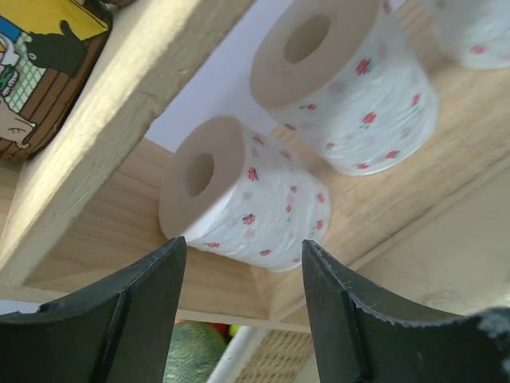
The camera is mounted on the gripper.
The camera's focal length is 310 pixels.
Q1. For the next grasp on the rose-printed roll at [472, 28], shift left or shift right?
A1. Right.

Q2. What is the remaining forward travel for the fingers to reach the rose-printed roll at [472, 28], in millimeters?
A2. About 142 mm.

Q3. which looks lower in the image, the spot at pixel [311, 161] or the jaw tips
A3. The jaw tips.

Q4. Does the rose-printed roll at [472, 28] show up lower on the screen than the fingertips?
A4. No.

